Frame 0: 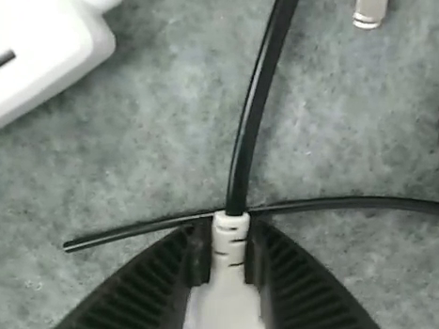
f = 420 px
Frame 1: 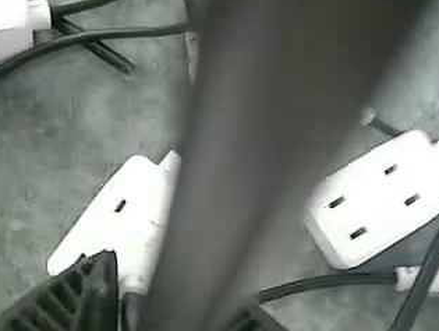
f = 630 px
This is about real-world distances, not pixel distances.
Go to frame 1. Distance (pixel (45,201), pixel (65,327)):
13.0 cm.
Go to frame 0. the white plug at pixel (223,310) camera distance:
12.2 cm.
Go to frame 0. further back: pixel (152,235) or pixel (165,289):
Pixel (152,235).
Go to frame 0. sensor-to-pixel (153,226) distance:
12.1 cm.
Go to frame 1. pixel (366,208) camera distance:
22.2 cm.
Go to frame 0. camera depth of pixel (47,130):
11.6 cm.
